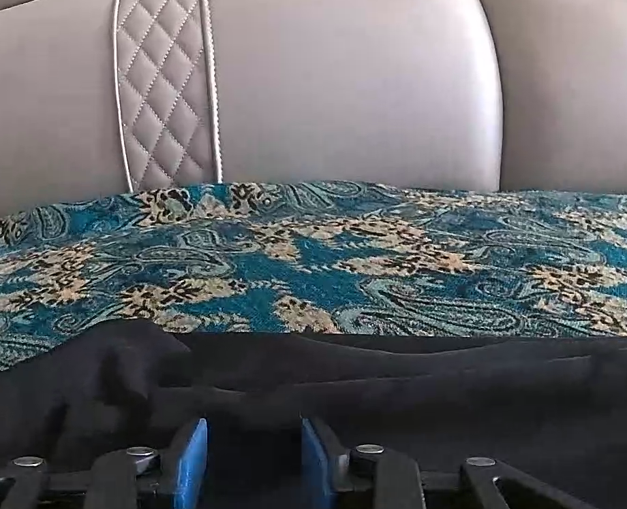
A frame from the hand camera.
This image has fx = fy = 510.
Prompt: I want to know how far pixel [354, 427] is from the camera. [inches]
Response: ~6.2 inches

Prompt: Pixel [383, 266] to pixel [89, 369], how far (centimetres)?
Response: ~17.1 centimetres

